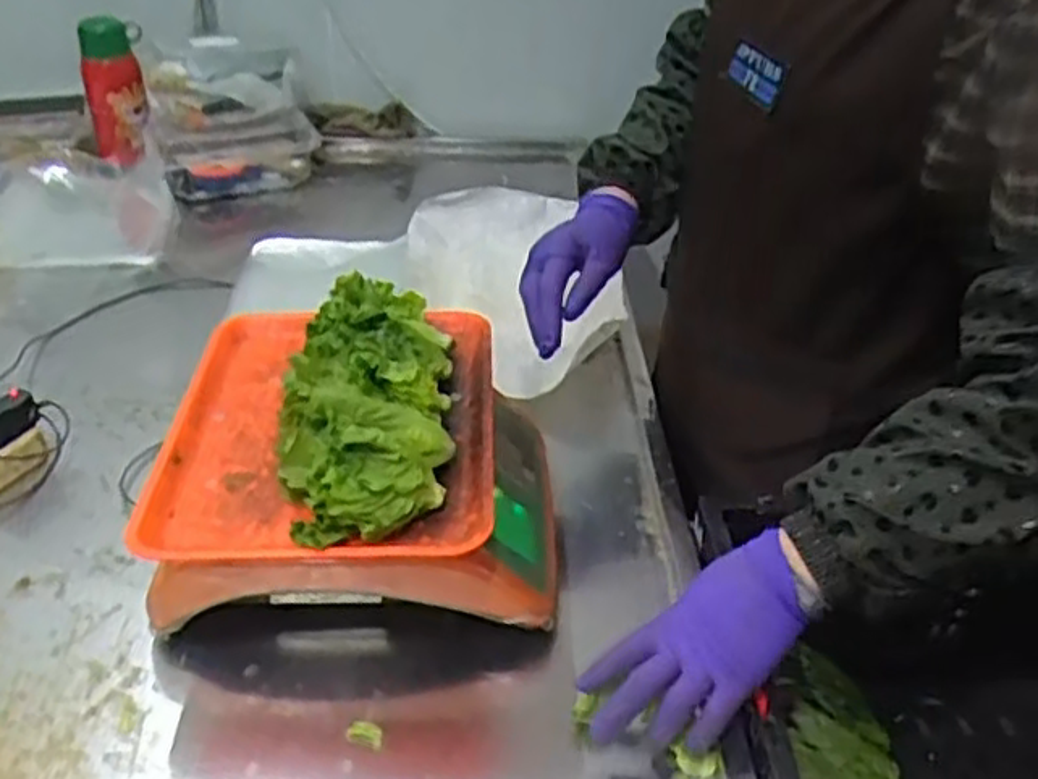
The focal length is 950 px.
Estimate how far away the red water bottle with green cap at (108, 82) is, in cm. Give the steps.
Endpoints: (100, 15), (129, 165)
Actual span ~ 21.1 cm
Apparent span = sqrt((129 - 100)**2 + (165 - 15)**2) = 153 px
Distance from the camera = focal length * actual span / apparent span = 950 * 21.1 / 153 = 131.0 cm
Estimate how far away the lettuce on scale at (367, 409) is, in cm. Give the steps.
Endpoints: (360, 272), (369, 542)
Actual span ~ 19.5 cm
Apparent span = sqrt((369 - 360)**2 + (542 - 272)**2) = 270 px
Distance from the camera = focal length * actual span / apparent span = 950 * 19.5 / 270 = 68.6 cm
